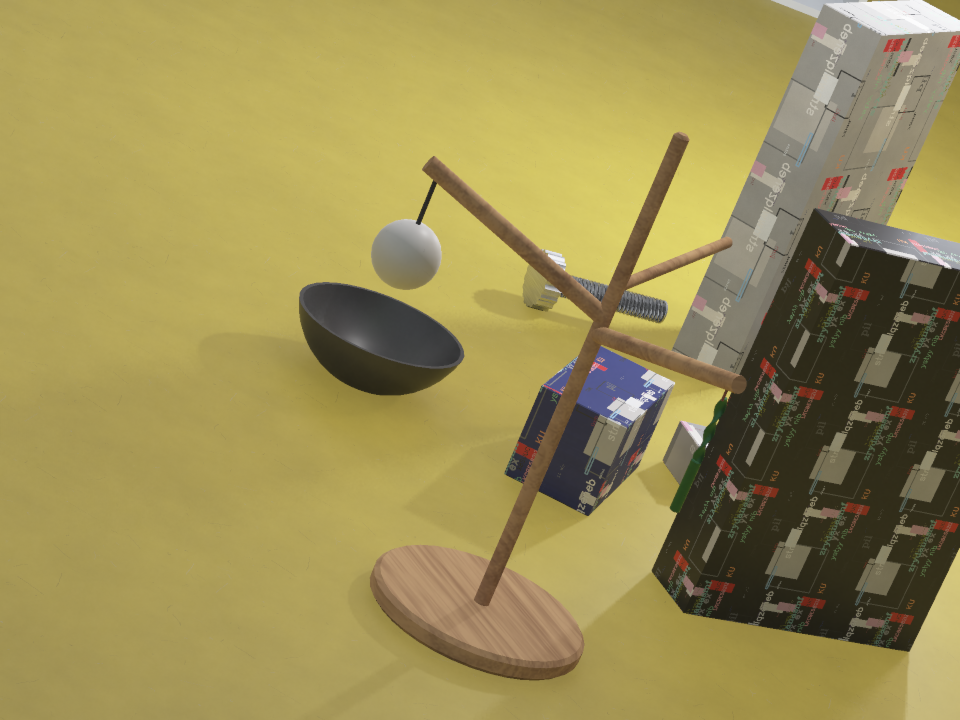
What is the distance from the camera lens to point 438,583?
2.155 meters

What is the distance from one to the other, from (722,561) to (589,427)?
0.149 metres

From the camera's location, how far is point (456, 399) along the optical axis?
249.6 centimetres

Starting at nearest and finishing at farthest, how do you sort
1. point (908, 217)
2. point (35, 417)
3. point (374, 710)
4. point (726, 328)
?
point (374, 710) < point (35, 417) < point (726, 328) < point (908, 217)

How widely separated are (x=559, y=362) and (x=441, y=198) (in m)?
0.307

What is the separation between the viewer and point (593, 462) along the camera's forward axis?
2.377m

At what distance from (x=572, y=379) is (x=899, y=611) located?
0.389 meters

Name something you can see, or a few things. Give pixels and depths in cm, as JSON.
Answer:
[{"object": "box", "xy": [825, 157], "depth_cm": 267.9}, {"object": "ball", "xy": [406, 254], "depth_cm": 205.6}]

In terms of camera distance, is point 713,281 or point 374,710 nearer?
point 374,710

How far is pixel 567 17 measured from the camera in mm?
3623

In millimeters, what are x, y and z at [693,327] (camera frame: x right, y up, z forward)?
(171, 26, 2757)

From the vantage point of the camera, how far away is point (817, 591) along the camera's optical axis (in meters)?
2.329

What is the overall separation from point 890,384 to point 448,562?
1.055 ft

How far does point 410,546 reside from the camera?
86.25 inches

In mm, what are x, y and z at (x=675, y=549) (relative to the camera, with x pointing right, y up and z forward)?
(132, -128, 2319)

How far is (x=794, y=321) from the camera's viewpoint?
7.358 ft

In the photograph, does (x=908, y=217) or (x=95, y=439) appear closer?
(x=95, y=439)

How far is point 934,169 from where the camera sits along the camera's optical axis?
3.630m
